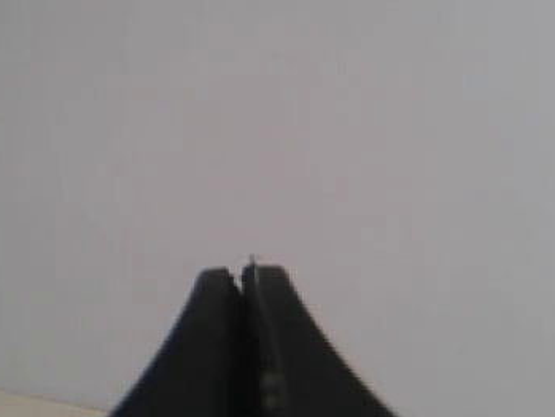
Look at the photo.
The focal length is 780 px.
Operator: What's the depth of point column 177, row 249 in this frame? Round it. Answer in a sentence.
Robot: The camera sees point column 177, row 249 at a depth of 26 in.
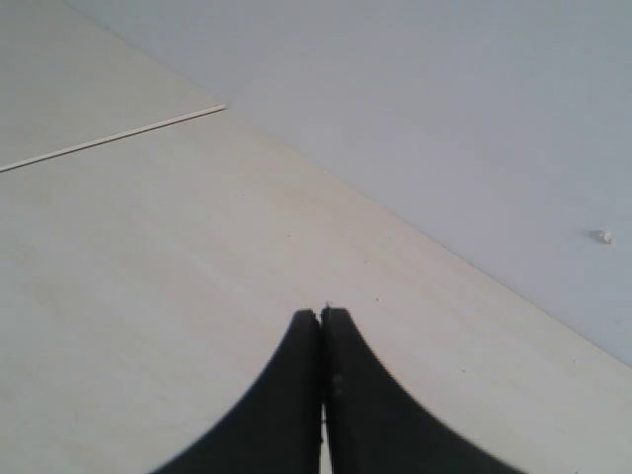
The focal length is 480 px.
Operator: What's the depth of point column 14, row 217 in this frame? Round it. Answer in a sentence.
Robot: The camera sees point column 14, row 217 at a depth of 15 in.
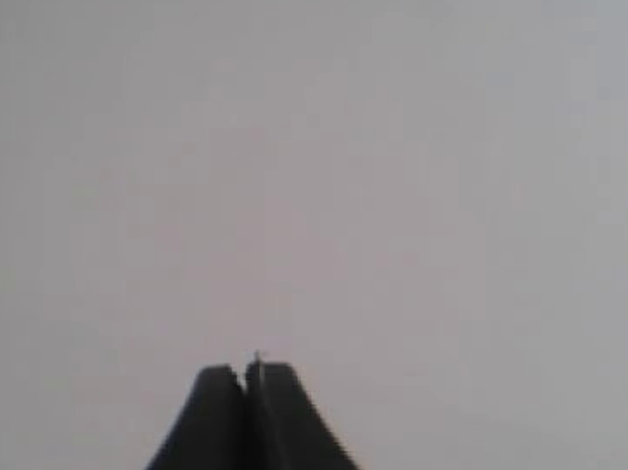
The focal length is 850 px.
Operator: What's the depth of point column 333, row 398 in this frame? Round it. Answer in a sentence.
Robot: The camera sees point column 333, row 398 at a depth of 26 in.
